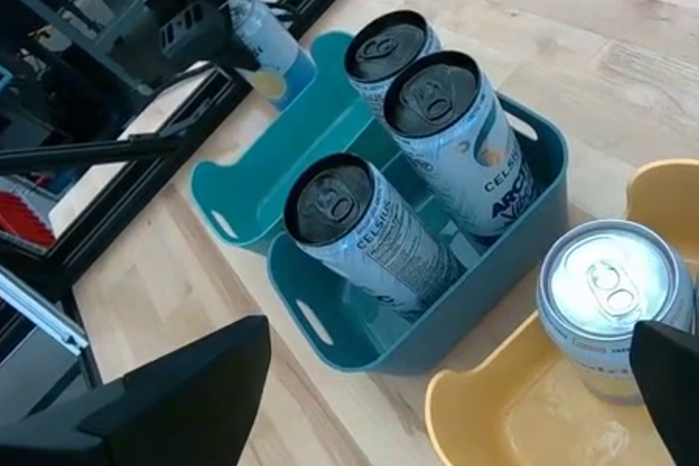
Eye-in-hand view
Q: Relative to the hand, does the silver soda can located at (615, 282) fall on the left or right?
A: From what I can see, right.
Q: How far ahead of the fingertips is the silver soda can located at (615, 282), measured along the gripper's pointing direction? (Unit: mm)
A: Close to 96 millimetres.
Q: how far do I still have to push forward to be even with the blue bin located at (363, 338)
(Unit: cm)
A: Estimated 24.5 centimetres.
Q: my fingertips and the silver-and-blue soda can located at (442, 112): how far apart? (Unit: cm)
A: Looks like 16.4 centimetres.
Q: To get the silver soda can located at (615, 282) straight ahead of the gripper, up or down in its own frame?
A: For pointing at the silver soda can located at (615, 282), the required vertical shift in the end effector's frame is down.
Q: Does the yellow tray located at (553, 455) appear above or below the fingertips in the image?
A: In the image, the yellow tray located at (553, 455) is below the fingertips.
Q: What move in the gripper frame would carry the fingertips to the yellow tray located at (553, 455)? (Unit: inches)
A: Using the gripper's own axes, the move from the fingertips to the yellow tray located at (553, 455) is 3.1 inches to the right, 6.6 inches down and 5.6 inches forward.
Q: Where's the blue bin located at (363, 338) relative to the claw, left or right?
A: Left, as far as I can tell.
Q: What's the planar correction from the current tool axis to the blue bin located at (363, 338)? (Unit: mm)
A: Aligning the claw with the blue bin located at (363, 338) in the gripper frame takes 43 millimetres to the left and 148 millimetres down.
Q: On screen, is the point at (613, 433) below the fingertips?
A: Yes.
